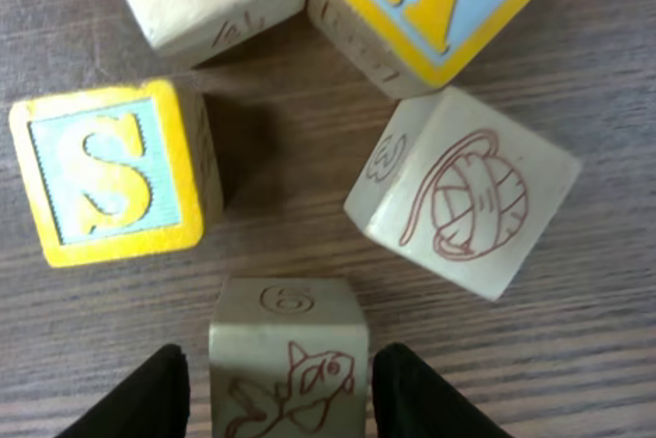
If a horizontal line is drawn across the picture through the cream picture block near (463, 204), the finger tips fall below it.
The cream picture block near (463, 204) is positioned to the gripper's right.
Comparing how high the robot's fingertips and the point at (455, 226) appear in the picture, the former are lower.
